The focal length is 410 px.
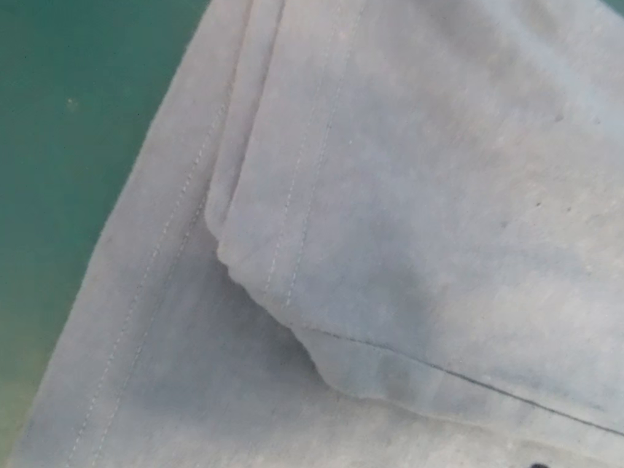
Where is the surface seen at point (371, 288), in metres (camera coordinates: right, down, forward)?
(0.018, 0.016, 0.128)

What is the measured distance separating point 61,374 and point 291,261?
71mm

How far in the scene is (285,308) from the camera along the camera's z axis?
124mm

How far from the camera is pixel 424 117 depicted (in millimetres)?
131

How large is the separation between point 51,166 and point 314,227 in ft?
0.250

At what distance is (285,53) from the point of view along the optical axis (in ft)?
0.406

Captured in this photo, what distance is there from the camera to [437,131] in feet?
0.431

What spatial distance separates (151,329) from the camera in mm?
118

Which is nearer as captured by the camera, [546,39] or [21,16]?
[21,16]

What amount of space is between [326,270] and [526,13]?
10.3 cm

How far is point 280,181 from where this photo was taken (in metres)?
0.123

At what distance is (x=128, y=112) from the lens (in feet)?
0.387

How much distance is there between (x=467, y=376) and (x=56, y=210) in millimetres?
132

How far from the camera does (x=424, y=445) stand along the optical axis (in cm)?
13.1

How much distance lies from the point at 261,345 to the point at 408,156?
0.231 feet

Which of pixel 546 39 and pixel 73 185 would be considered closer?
pixel 73 185

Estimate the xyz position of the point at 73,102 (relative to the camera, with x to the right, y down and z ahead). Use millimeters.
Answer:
(-68, -35, 116)

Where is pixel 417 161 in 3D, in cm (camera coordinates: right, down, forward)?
(3.3, -2.1, 13.0)

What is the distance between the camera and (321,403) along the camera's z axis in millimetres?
126
